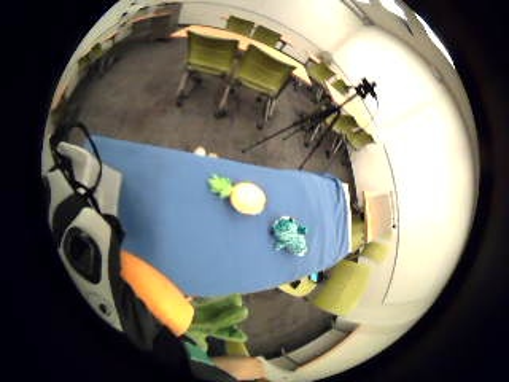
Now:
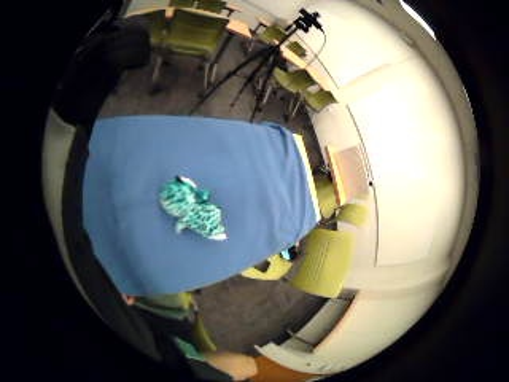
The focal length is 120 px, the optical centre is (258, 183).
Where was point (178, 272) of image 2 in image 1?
[267, 275]
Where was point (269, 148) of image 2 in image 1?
[328, 197]
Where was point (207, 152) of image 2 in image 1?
[297, 199]
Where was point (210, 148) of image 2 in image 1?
[299, 197]
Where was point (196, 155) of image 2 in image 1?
[292, 201]
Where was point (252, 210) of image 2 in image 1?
[314, 240]
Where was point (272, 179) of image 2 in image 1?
[328, 219]
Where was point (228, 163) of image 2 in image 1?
[307, 207]
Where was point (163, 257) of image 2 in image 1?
[262, 264]
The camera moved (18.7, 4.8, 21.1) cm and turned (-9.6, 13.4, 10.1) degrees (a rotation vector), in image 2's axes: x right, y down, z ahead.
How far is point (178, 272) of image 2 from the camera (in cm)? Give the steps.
Same point in image 1: (267, 275)
Lens distortion: too large to triangulate
Depth: about 21.0 cm
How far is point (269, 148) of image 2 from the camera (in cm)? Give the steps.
Same point in image 1: (328, 197)
Lens distortion: too large to triangulate
Depth: about 43.9 cm
